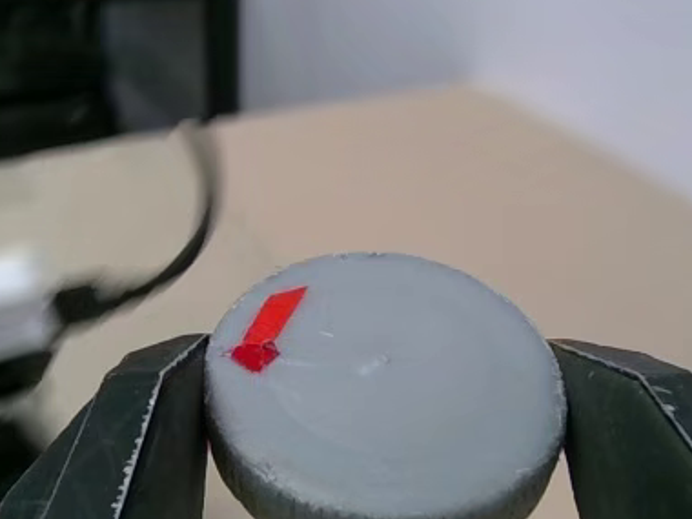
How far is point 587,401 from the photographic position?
9.0 cm

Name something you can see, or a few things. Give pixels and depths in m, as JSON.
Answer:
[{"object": "lid", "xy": [385, 403], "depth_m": 0.090}]

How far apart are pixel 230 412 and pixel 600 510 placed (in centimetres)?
4.6

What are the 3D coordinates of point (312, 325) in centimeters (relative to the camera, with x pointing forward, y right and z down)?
(10.1, -0.5, 0.9)

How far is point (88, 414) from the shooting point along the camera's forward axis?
0.238 feet

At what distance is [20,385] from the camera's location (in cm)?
20.7

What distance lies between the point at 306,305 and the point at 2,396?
143 millimetres

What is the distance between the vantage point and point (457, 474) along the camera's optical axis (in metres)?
0.082

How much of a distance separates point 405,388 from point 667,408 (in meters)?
0.032

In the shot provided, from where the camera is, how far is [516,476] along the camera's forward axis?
3.23 inches

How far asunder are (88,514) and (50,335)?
0.154m

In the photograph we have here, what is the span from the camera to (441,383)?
9.4 cm

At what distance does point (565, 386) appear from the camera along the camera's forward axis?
9.6 cm

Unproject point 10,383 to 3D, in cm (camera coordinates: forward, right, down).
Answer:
(20.4, -9.8, 3.6)

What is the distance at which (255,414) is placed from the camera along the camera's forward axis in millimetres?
88
